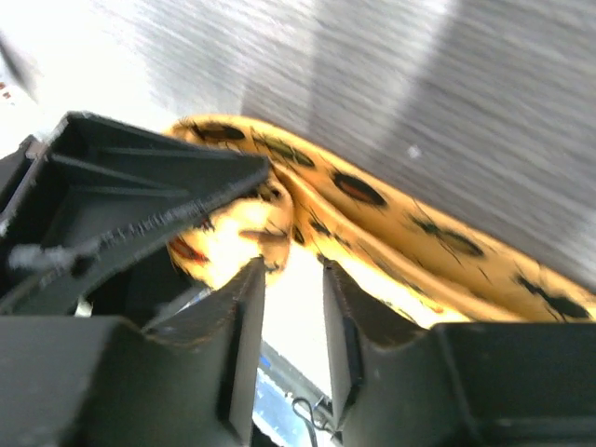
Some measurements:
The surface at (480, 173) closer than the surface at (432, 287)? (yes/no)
Yes.
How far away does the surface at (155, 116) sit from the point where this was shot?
It's roughly 222 mm from the lens.
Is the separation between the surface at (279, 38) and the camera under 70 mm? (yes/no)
No.
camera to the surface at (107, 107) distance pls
Depth: 264 mm.
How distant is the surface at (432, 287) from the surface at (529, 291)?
Roughly 31 mm in a straight line.
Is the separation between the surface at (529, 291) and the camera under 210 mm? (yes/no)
Yes.
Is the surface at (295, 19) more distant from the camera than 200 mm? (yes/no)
No.
